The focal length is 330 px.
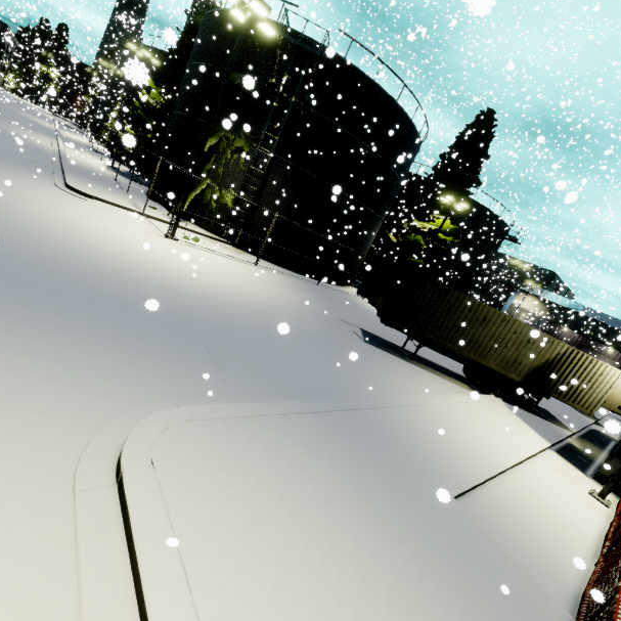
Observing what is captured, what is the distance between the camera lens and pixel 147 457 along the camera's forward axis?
158 inches

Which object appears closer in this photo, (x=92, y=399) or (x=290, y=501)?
(x=290, y=501)

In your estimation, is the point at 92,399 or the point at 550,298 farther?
the point at 550,298

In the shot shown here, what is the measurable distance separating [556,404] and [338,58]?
2400 cm

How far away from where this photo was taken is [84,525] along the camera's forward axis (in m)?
3.27

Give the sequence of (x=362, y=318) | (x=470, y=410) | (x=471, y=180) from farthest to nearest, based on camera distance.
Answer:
(x=471, y=180), (x=362, y=318), (x=470, y=410)

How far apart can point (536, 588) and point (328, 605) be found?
3.75 m

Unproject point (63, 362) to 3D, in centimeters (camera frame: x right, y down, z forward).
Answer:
(-395, 84, 532)

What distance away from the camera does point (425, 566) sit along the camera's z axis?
4.35 meters

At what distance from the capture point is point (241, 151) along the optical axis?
775 inches

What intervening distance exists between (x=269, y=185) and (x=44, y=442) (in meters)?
18.5

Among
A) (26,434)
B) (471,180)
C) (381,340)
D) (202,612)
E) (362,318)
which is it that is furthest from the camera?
(471,180)

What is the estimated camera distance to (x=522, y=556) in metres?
5.67

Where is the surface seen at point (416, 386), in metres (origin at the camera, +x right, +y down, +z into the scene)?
(3.96, 2.82, 12.08)

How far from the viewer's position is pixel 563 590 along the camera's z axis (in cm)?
532

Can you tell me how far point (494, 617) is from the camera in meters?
4.09

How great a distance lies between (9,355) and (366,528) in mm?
5790

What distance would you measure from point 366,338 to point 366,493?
9303 millimetres

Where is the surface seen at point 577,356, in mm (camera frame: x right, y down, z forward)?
(11710, 2025, 14131)

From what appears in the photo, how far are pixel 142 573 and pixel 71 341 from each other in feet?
14.4

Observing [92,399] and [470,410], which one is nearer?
[92,399]

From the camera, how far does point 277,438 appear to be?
5442 mm

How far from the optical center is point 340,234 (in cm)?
2281
